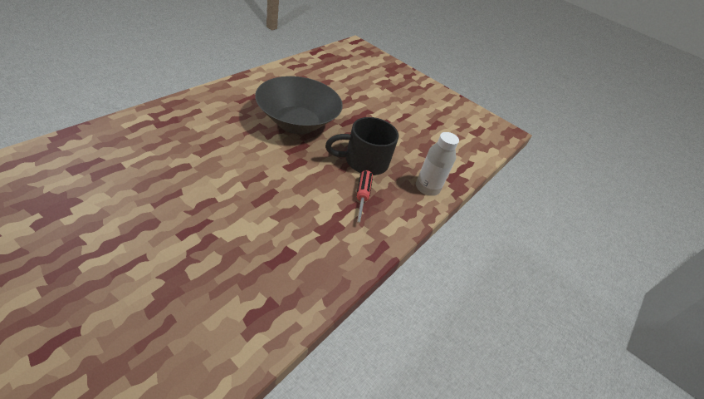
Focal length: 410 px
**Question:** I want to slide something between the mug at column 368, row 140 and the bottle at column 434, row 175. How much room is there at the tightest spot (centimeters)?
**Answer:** 5.4 centimetres

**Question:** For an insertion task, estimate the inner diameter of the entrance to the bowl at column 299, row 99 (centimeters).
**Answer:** 15.1 centimetres

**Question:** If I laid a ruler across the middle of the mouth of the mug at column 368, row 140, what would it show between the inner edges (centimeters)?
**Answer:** 7.3 centimetres

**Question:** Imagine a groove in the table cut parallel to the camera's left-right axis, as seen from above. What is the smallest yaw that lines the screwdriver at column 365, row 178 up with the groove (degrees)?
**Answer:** 82°

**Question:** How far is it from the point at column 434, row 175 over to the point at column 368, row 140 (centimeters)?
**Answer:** 14.8 centimetres

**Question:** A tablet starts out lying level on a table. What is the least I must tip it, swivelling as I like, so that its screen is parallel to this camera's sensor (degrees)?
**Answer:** 46°

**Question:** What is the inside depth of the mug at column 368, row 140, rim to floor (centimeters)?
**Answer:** 6.1 centimetres

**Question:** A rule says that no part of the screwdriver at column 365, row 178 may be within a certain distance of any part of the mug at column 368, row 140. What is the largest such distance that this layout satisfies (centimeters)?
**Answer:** 1.0 centimetres

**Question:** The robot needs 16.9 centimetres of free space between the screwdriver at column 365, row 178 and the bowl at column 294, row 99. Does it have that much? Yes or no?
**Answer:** no

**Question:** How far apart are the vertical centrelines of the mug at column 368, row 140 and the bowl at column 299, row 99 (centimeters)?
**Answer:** 15.5 centimetres

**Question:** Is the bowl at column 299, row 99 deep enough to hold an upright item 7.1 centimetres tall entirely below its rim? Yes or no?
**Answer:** no

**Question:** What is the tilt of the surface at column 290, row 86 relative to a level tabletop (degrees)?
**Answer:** 51°

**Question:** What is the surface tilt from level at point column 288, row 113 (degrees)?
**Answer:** 0°

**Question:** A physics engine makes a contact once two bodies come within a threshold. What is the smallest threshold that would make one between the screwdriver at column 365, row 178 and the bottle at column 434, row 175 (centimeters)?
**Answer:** 7.8 centimetres

